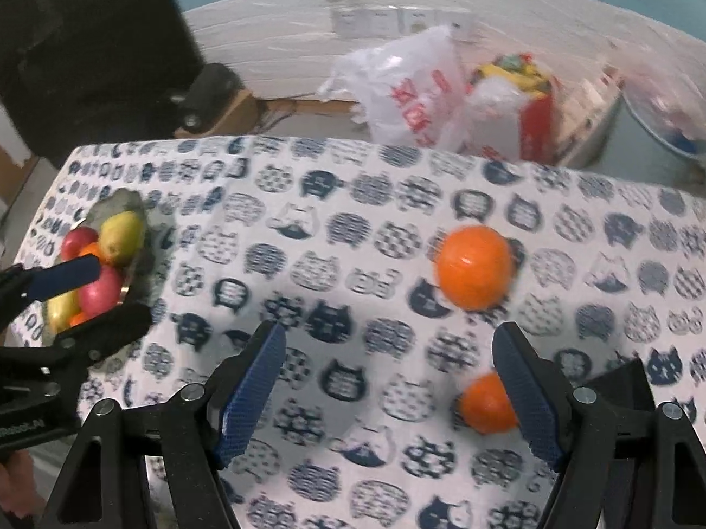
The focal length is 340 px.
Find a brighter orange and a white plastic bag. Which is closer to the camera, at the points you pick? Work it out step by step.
Brighter orange: pixel (475, 260), depth ≈ 23.2 cm
White plastic bag: pixel (409, 82), depth ≈ 64.5 cm
Comparison: 23.2 < 64.5
Closer: brighter orange
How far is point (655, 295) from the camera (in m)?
0.241
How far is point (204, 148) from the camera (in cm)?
38.3
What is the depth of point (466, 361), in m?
0.250
